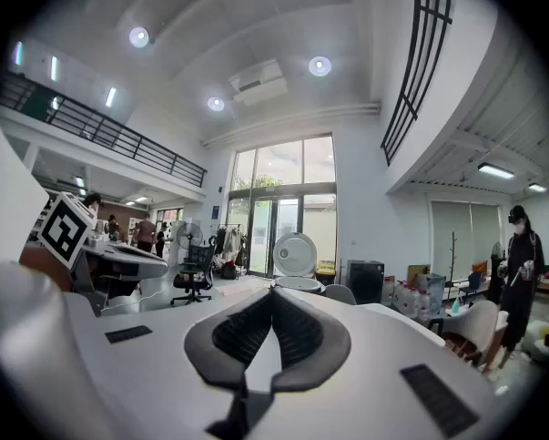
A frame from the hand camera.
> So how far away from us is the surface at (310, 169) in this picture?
4.507 m
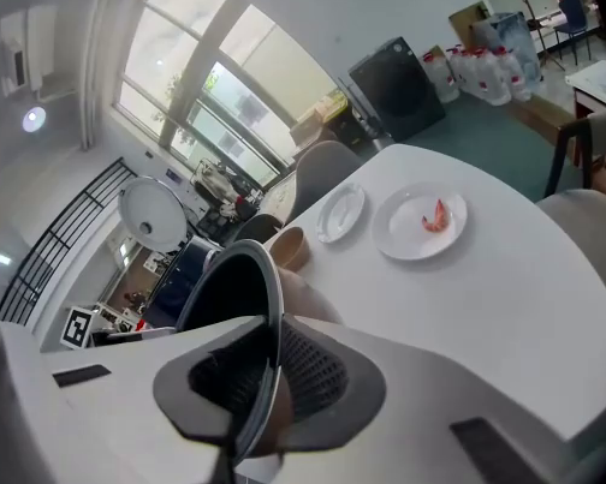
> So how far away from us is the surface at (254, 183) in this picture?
4.358 m
